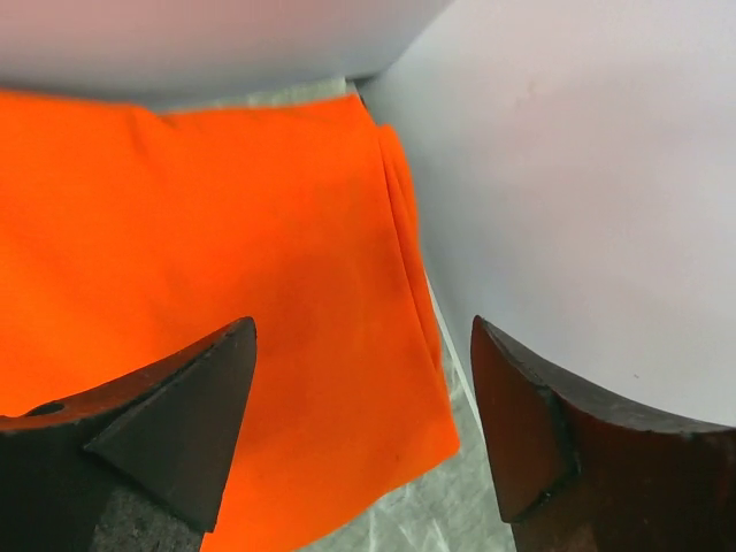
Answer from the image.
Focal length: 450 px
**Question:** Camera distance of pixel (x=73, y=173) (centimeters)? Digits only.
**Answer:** 18

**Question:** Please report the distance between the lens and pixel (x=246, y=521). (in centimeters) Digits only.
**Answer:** 21

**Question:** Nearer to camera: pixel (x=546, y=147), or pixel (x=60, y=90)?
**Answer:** pixel (x=60, y=90)

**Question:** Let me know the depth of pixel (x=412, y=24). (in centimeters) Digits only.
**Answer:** 24

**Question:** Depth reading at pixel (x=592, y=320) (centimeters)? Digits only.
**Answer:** 23

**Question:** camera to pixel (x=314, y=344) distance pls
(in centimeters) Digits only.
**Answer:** 23

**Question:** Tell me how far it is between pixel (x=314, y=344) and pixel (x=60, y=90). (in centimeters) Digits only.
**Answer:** 16

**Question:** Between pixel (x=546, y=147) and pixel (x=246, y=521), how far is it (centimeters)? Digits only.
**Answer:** 23

